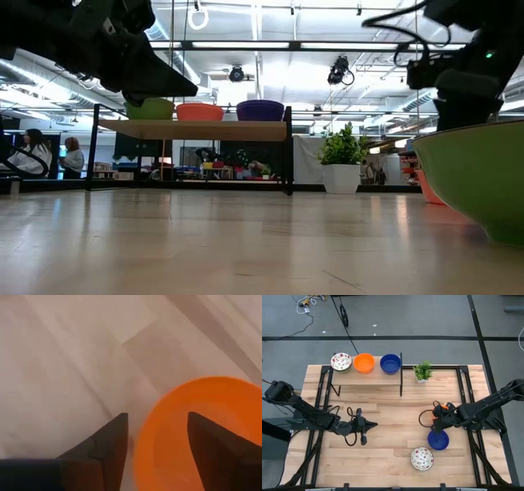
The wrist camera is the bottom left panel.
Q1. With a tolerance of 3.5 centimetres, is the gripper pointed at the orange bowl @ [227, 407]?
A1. no

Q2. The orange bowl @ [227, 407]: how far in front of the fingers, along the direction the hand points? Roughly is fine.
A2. roughly 7 centimetres

